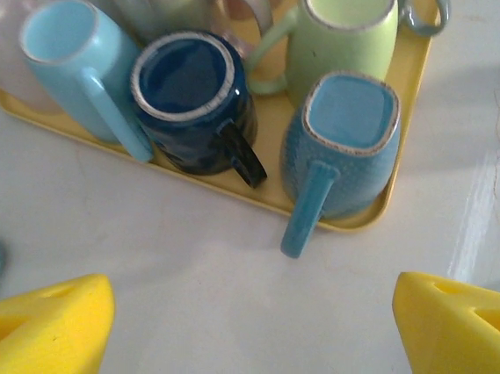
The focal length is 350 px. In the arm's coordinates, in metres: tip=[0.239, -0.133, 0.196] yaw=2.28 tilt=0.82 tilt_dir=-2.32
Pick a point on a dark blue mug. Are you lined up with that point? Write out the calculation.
Dark blue mug: pixel (190, 102)
Going straight down, the gripper lands at: (282, 294)
Gap right in the picture ≈ -0.051 m
Gap up in the picture ≈ 0.116 m
Picture right, in the arm's axes = (cos(yaw), sin(yaw)) = (cos(2.28), sin(2.28)) = (-0.651, 0.759)
Picture up, in the arm's axes = (-sin(yaw), cos(yaw)) = (-0.759, -0.651)
Move = gap right × picture right + gap up × picture up = -0.051 × (-0.651, 0.759) + 0.116 × (-0.759, -0.651) = (-0.055, -0.114) m
Goal = tip + move = (0.239, -0.133) + (-0.055, -0.114) = (0.184, -0.247) m
Length of the move = √((-0.055)² + (-0.114)²) = 0.127 m
Lined up (within 0.02 m)? 0.127 ≥ 0.02, so no
